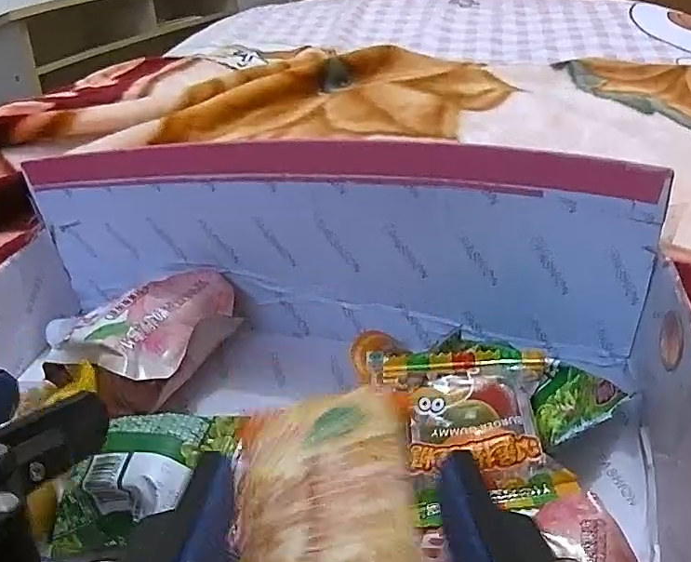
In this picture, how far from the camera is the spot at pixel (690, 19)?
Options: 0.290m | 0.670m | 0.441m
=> 0.670m
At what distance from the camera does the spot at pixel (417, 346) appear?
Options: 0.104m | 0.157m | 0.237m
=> 0.237m
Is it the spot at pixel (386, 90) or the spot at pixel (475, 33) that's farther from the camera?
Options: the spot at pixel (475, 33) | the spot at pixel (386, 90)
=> the spot at pixel (475, 33)
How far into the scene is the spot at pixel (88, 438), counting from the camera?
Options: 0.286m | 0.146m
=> 0.146m
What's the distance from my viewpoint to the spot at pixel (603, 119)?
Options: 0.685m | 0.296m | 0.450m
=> 0.450m
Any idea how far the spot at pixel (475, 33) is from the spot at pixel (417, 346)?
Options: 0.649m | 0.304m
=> 0.649m
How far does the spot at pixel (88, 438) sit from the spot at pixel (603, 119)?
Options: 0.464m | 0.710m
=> 0.464m
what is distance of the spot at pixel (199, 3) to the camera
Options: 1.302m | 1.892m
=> 1.892m
